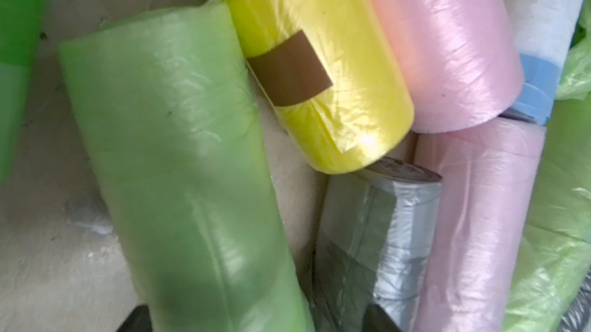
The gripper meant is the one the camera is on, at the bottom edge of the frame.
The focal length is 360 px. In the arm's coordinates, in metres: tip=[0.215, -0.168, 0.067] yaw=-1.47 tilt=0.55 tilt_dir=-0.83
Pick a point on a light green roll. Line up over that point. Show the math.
Light green roll: pixel (184, 169)
Where the gripper would land: (252, 309)
Offset right in the image ~ -0.017 m
Offset up in the image ~ 0.039 m
Image right, in the arm's axes = (cos(yaw), sin(yaw)) = (cos(-1.47), sin(-1.47)) = (0.101, -0.995)
Image up, in the arm's axes = (-sin(yaw), cos(yaw)) = (0.995, 0.101)
Move = offset right * image right + offset up * image up = -0.017 * (0.101, -0.995) + 0.039 * (0.995, 0.101) = (0.037, 0.021) m
New position = tip + move = (0.215, -0.168) + (0.037, 0.021) = (0.252, -0.147) m
Distance to move = sqrt(0.037**2 + 0.021**2) = 0.043 m
Lined up before moving (within 0.02 m)? 0.043 >= 0.02, so no
